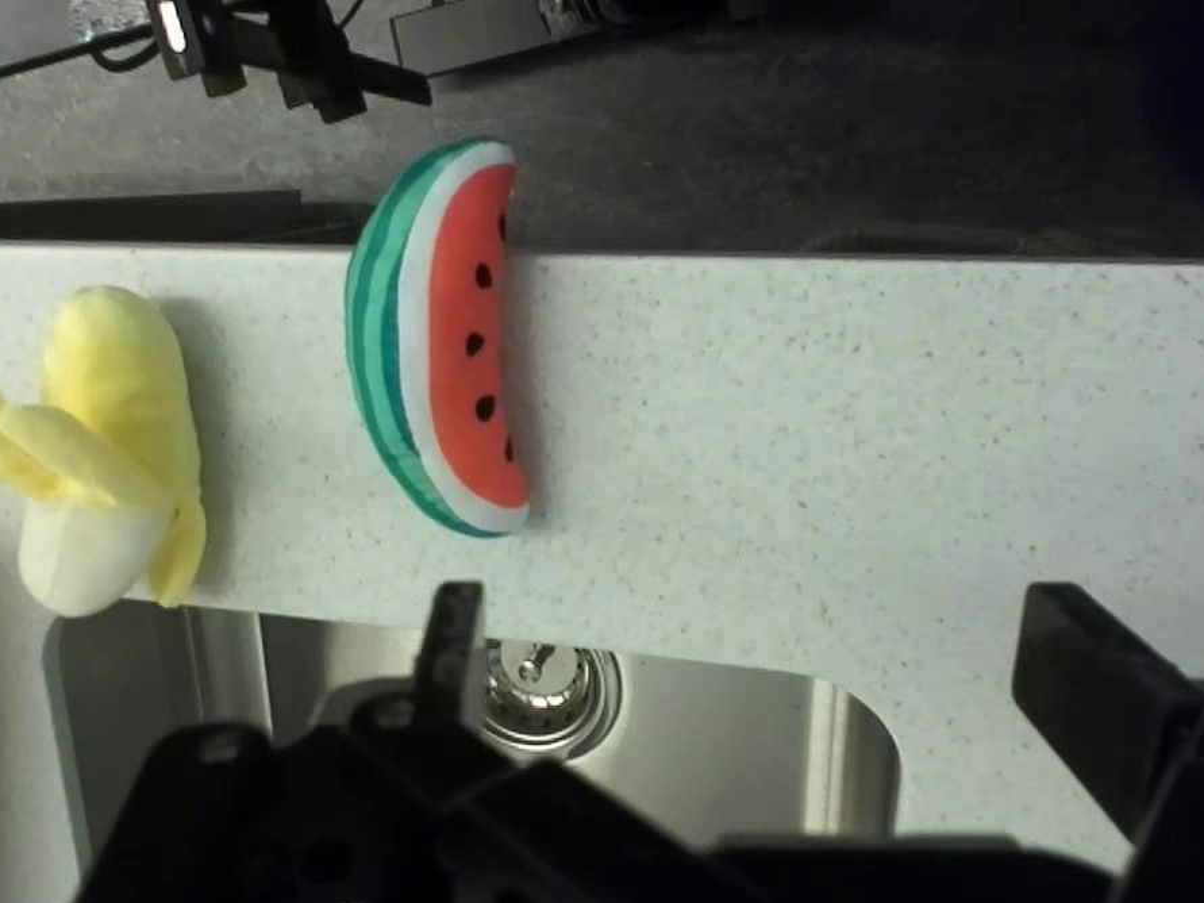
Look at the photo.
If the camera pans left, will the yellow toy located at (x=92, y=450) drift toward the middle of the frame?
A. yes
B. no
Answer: A
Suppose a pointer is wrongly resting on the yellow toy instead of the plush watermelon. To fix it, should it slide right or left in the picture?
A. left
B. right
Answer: B
